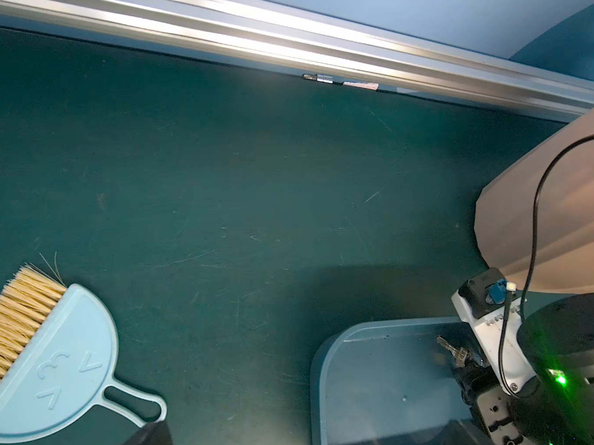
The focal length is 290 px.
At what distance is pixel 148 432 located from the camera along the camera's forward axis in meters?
0.077

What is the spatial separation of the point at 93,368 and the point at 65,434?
0.051 meters

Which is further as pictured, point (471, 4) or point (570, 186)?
point (471, 4)

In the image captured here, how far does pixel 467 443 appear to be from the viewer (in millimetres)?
70

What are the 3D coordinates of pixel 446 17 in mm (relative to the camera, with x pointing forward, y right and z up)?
(326, 158, 200)

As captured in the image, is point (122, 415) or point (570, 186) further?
point (570, 186)

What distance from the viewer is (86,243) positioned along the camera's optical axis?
0.268 m

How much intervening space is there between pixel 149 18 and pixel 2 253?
220 millimetres

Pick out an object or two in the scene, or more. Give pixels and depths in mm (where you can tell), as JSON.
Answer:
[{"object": "metal key blade", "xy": [452, 350], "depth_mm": 321}, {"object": "box", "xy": [324, 384]}]

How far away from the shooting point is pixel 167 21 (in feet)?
0.892

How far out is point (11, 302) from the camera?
239mm

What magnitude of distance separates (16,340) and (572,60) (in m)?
0.659

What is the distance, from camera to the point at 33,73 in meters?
0.299

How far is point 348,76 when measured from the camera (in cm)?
32.0

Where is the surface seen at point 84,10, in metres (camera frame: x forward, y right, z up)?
(0.258, -0.168, 0.156)

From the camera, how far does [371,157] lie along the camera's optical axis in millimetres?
369

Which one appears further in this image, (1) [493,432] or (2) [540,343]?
(1) [493,432]

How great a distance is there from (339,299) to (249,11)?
26.7cm
